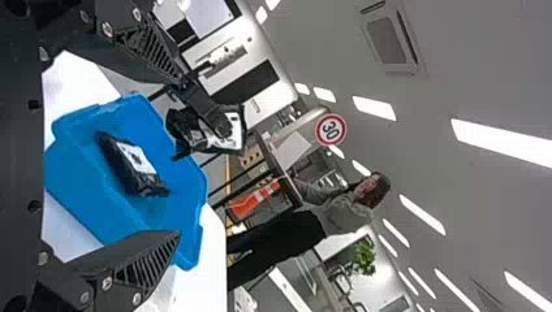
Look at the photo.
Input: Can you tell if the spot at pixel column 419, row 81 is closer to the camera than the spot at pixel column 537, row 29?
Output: no
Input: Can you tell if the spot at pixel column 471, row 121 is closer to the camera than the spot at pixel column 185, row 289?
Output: no
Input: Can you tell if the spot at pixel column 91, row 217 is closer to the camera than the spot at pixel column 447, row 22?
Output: yes
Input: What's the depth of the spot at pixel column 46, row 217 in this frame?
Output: 0.30 metres
